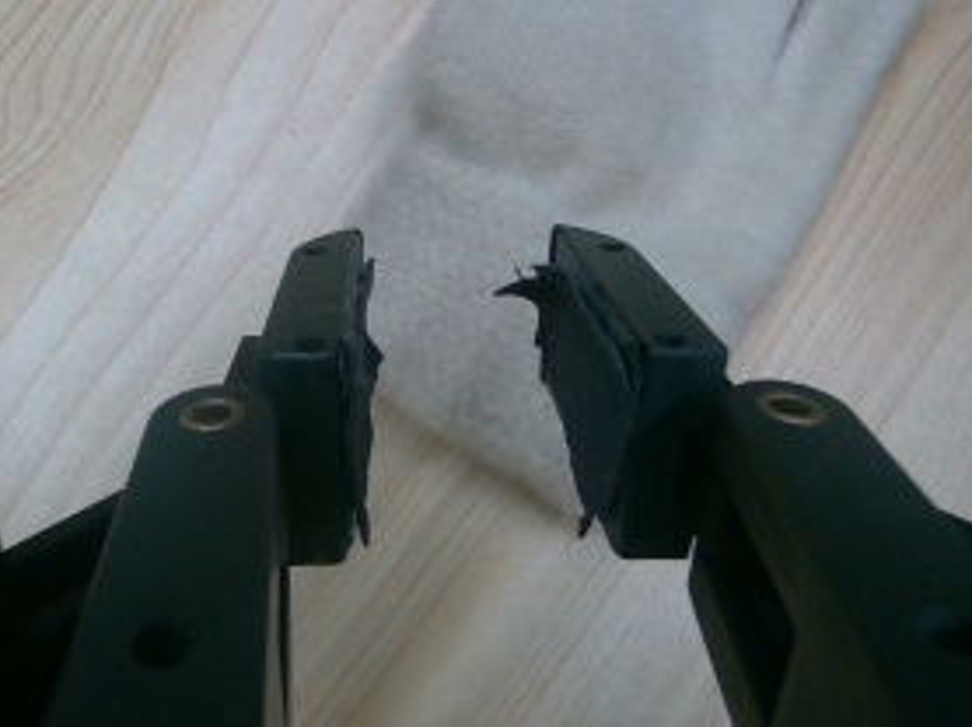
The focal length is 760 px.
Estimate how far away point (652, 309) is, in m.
0.085
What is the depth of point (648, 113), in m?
0.169
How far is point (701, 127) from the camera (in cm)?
17.3
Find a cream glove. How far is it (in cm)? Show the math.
Position in the image: (571, 152)
Endpoints: (423, 22), (791, 251)
Size in the image = √((791 - 423)² + (251 - 22)²) = 433 px
True size ≈ 9.5 cm
Depth = focal length × true size / size in the image = 760 × 9.5 / 433 = 16.7 cm
